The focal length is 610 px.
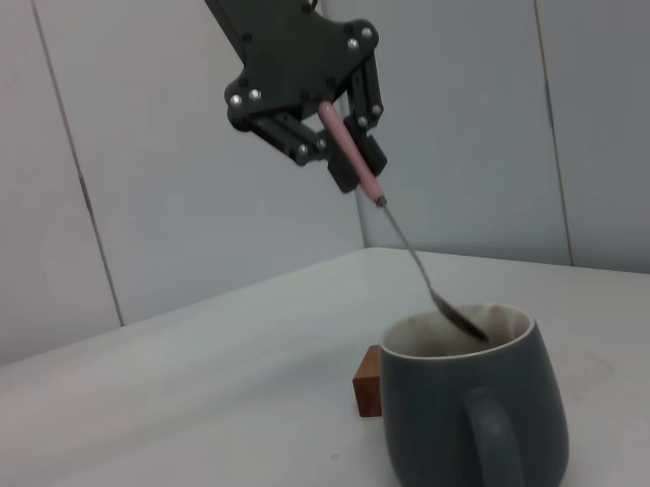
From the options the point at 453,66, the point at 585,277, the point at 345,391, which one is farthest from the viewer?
the point at 453,66

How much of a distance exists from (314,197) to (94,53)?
374mm

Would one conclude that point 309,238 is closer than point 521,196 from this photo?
No

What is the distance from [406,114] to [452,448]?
685mm

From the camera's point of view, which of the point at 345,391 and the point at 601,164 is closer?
the point at 345,391

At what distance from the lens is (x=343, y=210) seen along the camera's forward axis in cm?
101.6

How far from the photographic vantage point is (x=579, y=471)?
1.093 feet

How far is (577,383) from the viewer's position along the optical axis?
1.414 ft

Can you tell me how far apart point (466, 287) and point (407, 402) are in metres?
0.43

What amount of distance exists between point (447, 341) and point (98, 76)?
0.64 m

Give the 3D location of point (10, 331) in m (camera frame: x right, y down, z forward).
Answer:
(-0.400, 0.108, 0.774)

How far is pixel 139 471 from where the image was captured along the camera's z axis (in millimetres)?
430

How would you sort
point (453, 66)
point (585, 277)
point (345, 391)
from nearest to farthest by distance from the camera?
point (345, 391) → point (585, 277) → point (453, 66)

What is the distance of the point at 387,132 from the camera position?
93.9 centimetres

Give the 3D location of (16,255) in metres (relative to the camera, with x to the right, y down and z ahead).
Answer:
(-0.391, 0.013, 0.770)

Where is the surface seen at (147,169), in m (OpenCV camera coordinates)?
(-0.251, -0.102, 0.843)

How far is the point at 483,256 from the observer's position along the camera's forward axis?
86.6 centimetres

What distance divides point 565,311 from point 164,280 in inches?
21.25

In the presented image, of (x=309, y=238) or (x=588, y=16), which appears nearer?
(x=588, y=16)

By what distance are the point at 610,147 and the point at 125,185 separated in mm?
603

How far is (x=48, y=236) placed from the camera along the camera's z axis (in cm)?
78.8

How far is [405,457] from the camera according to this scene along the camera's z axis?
30.1cm

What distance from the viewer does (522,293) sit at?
0.65 metres
